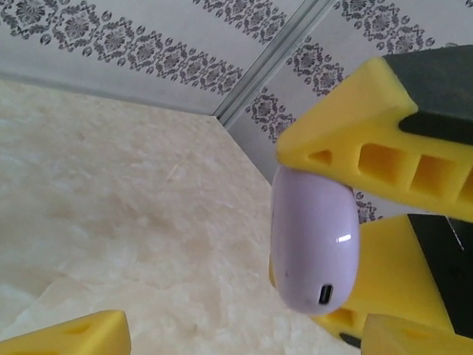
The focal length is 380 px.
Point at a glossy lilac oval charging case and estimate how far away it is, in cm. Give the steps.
Pixel: (314, 239)
Opposite edges: (312, 315), (317, 174)
Size in the image = √((317 − 312)² + (315 − 174)²) = 141 px
Real size ≈ 4.0 cm
Depth = focal length × real size / size in the image = 380 × 4.0 / 141 = 10.8 cm
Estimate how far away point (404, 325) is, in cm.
8.4
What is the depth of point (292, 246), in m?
0.102
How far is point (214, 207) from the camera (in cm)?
52.9
